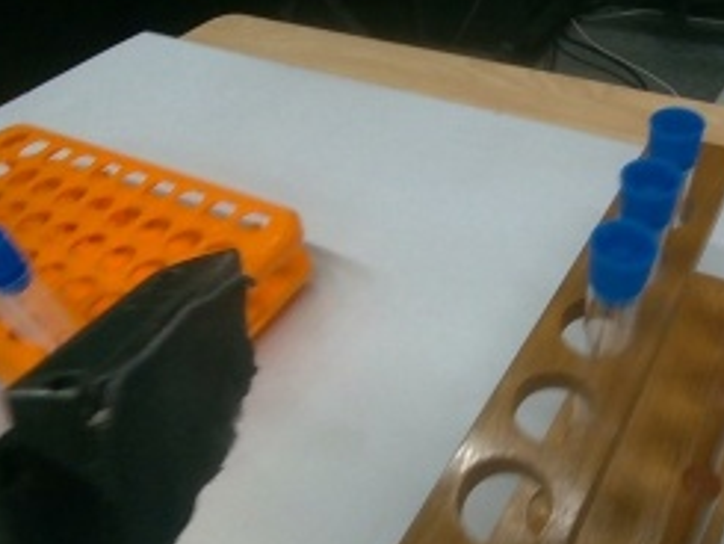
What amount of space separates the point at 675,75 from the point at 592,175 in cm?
144.7

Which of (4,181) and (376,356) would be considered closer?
(376,356)

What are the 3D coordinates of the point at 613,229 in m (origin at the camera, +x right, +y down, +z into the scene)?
(0.062, -0.011, 0.152)

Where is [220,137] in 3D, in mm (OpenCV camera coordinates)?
(-99, -97, 477)

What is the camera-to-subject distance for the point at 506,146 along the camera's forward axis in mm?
399

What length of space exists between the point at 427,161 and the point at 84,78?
35.6 centimetres

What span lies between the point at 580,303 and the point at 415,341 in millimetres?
123

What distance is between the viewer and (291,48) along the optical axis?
61.5cm

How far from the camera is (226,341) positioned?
0.085 meters

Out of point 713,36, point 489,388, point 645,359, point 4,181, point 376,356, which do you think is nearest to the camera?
point 645,359

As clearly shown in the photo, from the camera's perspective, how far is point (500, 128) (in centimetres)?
41.5

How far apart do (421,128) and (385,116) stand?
3.3cm

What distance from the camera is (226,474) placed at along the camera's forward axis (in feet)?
0.908

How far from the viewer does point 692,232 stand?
0.654 feet

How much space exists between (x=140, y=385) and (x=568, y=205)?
1.038 ft

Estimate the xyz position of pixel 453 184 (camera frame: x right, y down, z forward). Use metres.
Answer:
(0.056, -0.053, 0.382)

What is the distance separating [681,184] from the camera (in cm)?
16.1

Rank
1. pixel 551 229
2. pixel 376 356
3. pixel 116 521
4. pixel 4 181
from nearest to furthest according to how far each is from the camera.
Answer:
pixel 116 521 → pixel 376 356 → pixel 551 229 → pixel 4 181

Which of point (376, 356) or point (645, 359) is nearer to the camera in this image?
point (645, 359)

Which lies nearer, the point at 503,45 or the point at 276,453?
the point at 276,453

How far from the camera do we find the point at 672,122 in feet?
0.588

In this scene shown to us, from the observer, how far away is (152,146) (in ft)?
1.602

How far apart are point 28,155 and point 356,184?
212mm
